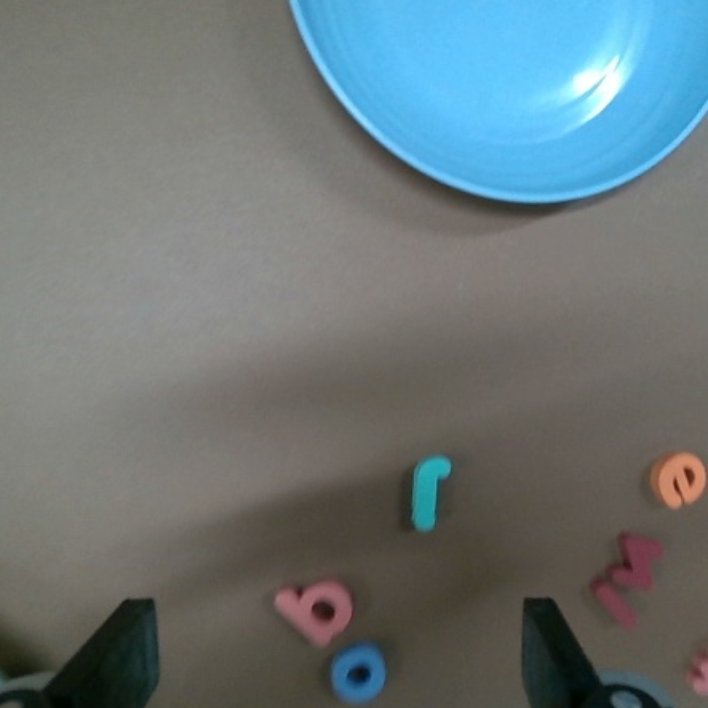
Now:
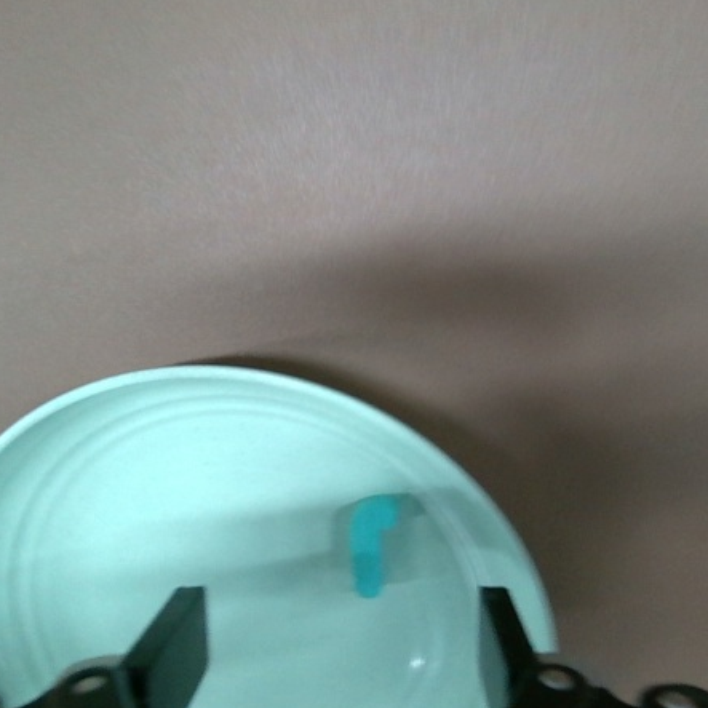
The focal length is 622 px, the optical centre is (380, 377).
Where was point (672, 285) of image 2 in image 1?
[130, 489]
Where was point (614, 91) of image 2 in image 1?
[67, 373]
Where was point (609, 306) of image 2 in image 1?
[90, 508]
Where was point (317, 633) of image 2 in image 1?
out of view
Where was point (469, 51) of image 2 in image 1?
out of view
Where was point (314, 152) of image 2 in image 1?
out of view
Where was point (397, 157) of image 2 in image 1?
out of view
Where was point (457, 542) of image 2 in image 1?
out of view
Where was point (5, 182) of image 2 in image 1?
out of view
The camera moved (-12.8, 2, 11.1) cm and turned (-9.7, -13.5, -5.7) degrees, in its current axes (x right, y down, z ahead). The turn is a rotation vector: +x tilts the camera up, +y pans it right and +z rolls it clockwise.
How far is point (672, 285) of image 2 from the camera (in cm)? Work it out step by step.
Same point in image 1: (130, 489)
Lens distortion: small
Corrected for the turn = (130, 489) rotated by (9.7, 13.5, 5.7) degrees = (286, 362)
Shift in x = 286 - 672 = -386 px
Pixels from centre = 286 - 380 = -94 px
Depth = (focal length * move right - pixels from centre * move ahead) / shift = (622 * (-12.8) - (-94) * 11.1) / (-386) = (-7961.6 - (-1043.4)) / (-386) = -6918.2 / (-386) = 17.9 cm
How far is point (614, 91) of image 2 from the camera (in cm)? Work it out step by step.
Same point in image 1: (67, 373)
Lens distortion: small
Corrected for the turn = (67, 373) rotated by (9.7, 13.5, 5.7) degrees = (237, 249)
Shift in x = 237 - 614 = -377 px
Pixels from centre = 237 - 380 = -143 px
Depth = (focal length * move right - pixels from centre * move ahead) / shift = (622 * (-12.8) - (-143) * 11.1) / (-377) = (-7961.6 - (-1587.3)) / (-377) = -6374.3 / (-377) = 16.9 cm
